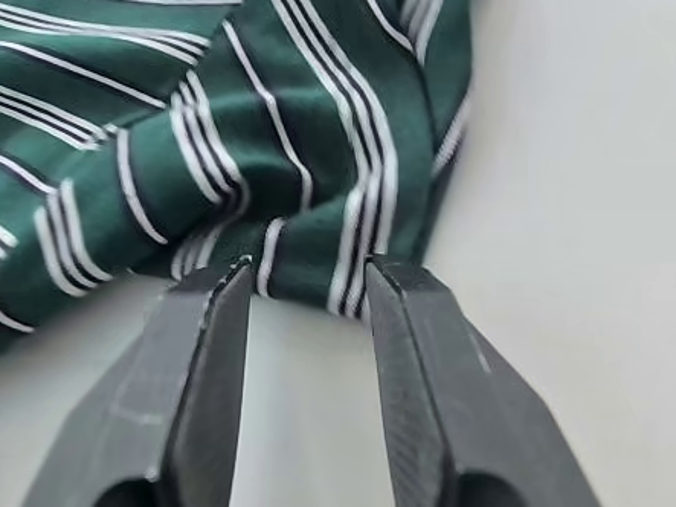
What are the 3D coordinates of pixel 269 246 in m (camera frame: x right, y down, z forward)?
(-0.017, -0.002, 0.116)

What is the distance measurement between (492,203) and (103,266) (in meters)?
0.103

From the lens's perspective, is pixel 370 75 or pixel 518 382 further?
pixel 370 75

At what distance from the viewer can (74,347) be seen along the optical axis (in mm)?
135

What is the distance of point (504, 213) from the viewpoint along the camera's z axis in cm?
12.3

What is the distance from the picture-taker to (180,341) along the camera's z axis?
6.4 centimetres

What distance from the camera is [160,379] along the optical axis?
5.8 centimetres

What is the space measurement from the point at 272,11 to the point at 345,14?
0.067 ft

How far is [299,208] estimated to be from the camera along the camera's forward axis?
0.394 feet

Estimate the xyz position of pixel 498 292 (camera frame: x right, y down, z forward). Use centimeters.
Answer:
(3.9, 1.0, 11.7)

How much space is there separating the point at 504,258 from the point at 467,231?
0.011m

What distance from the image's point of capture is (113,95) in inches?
5.52

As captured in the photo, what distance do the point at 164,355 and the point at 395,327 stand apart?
0.034 meters

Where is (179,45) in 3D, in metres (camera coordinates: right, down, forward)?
(-0.049, -0.065, 0.141)

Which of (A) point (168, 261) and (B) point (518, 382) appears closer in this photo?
(B) point (518, 382)

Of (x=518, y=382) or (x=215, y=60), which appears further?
(x=215, y=60)

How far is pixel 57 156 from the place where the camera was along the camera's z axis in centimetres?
13.6

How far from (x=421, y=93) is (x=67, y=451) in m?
0.111

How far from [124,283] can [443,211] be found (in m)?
0.095

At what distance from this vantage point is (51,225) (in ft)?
0.372

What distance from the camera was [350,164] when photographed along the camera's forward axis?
0.398ft
